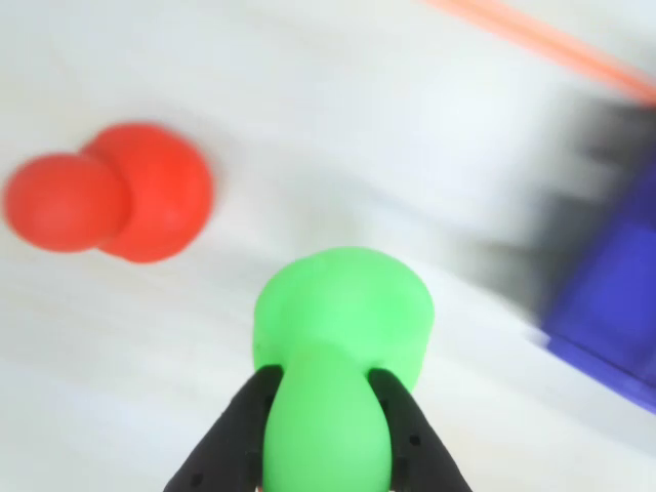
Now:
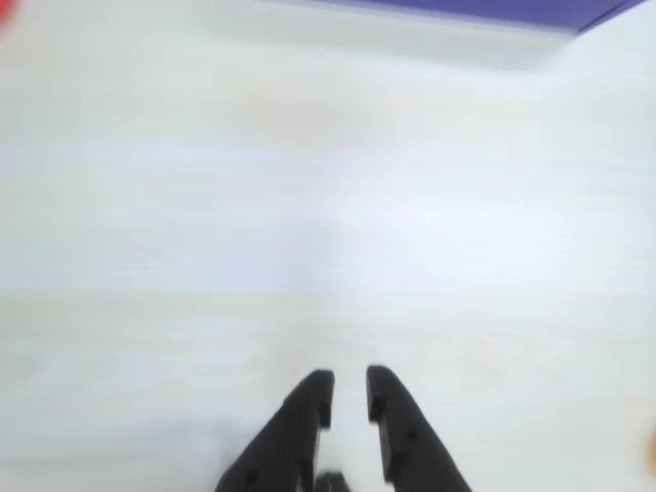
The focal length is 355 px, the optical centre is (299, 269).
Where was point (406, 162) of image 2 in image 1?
out of view
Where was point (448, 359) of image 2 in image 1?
out of view
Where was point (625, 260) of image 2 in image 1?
out of view
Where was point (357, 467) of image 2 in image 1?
out of view
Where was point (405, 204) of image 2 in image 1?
out of view
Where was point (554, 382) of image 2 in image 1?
out of view
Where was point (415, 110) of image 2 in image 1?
out of view
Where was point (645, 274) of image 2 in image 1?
out of view
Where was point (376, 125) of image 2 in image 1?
out of view
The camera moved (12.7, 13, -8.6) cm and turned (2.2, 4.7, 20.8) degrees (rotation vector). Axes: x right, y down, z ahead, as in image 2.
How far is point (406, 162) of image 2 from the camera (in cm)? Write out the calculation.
In image 1: out of view, so can't triangulate
Estimated depth ≈ 26.1 cm
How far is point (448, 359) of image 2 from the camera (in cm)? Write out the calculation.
In image 1: out of view, so can't triangulate
Estimated depth ≈ 24.0 cm
